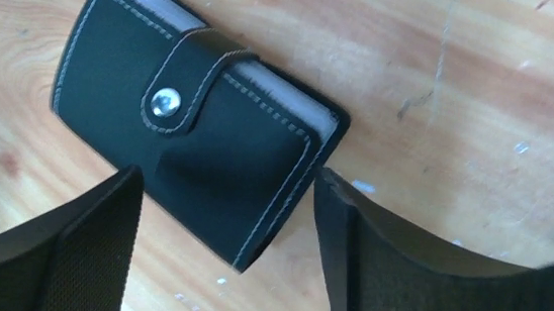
Input: Going by the picture, should the black card holder at (x=170, y=97) be shifted right or left to make it more off-centre?
Output: Left
Input: If you covered the half of the photo that doesn't show the part of the black card holder at (x=170, y=97), which half would stay visible, left or right?
Output: Left
